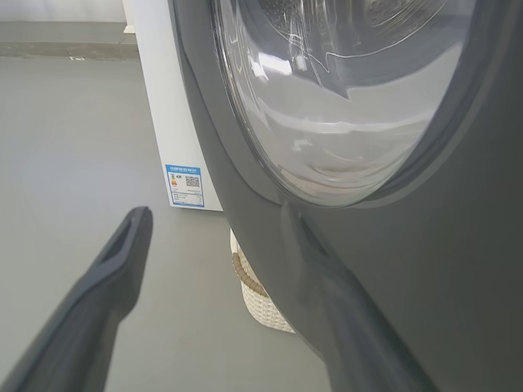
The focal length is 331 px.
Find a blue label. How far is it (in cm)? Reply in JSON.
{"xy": [186, 185], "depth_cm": 62.0}
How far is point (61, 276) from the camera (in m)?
0.58
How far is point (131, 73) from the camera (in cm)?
123.6
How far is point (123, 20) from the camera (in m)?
1.36
